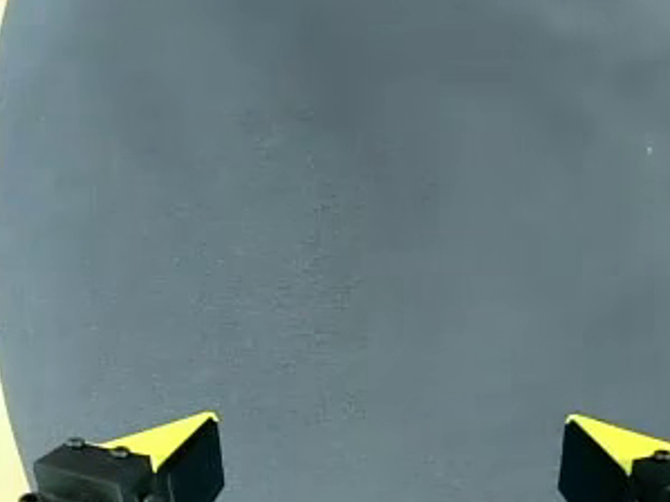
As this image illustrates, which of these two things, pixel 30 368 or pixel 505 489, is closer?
pixel 505 489

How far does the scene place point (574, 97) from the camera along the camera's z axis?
0.206 metres

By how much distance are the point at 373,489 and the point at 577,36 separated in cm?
25.6

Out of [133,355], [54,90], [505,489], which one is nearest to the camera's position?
[505,489]

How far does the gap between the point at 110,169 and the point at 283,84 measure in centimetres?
10.7

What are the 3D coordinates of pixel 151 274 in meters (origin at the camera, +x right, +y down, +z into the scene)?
(-0.096, 0.012, 0.233)

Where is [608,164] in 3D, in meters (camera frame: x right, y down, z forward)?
(0.133, -0.043, 0.201)

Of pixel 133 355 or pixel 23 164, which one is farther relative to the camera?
pixel 23 164

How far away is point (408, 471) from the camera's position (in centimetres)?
20.7

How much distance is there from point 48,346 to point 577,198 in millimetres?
302

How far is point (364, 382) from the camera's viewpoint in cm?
21.3

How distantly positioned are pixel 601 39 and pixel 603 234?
0.108m

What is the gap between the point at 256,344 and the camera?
22.2 cm

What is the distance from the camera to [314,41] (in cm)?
22.7

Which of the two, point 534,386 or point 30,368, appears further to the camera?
point 30,368

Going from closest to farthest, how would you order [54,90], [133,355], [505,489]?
[505,489]
[133,355]
[54,90]

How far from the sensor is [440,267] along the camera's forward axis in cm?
21.1

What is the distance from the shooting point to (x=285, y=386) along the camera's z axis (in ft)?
0.717

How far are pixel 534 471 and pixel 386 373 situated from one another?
90mm

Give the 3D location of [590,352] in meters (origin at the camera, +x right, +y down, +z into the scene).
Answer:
(0.120, 0.049, 0.197)

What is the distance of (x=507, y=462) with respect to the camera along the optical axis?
0.656ft

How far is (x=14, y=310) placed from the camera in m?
0.247

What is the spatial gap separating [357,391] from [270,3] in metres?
0.207
